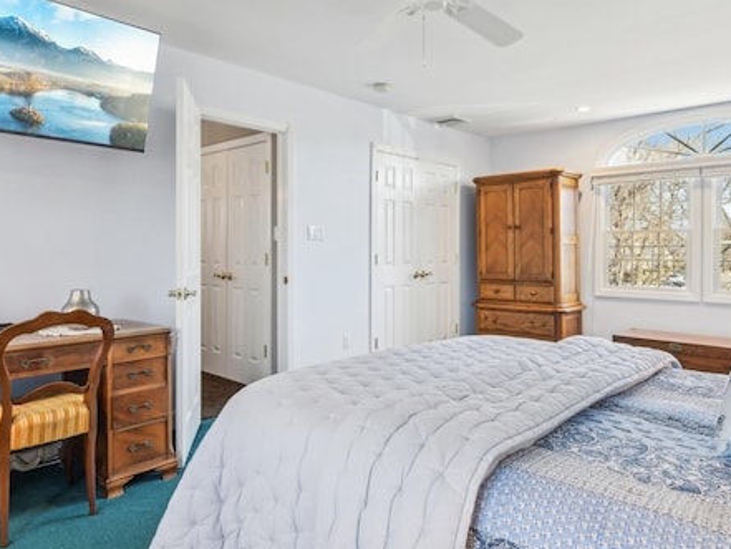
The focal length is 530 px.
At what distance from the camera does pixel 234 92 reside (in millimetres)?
3738

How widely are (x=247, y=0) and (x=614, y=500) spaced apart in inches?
107

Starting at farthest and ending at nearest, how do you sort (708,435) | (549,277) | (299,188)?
(549,277) → (299,188) → (708,435)

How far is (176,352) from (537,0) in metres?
2.68

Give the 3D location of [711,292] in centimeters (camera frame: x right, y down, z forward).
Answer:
(309, 16, 465)

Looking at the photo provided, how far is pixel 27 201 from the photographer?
288cm

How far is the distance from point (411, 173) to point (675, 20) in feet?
8.77

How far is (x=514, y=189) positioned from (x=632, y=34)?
2.26m

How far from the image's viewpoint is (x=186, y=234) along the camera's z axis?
9.82ft

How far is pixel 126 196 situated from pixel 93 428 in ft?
4.63

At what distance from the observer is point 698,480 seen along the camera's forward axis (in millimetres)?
1193

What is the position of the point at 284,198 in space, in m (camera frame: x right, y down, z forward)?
(-0.63, -0.60, 4.12)

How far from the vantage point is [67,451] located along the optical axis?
2.78 meters

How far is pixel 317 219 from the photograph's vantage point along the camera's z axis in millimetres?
4316

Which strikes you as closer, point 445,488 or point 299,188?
point 445,488

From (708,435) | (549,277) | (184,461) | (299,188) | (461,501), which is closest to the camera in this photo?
(461,501)

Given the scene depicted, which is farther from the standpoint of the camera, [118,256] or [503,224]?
[503,224]

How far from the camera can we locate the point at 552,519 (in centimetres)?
110

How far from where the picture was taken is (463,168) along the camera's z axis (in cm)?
573

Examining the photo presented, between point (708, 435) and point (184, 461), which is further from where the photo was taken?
point (184, 461)

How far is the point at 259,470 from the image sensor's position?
62.1 inches

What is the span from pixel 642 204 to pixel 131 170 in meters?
4.50

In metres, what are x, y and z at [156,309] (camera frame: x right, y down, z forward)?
(-1.32, 0.21, 3.43)
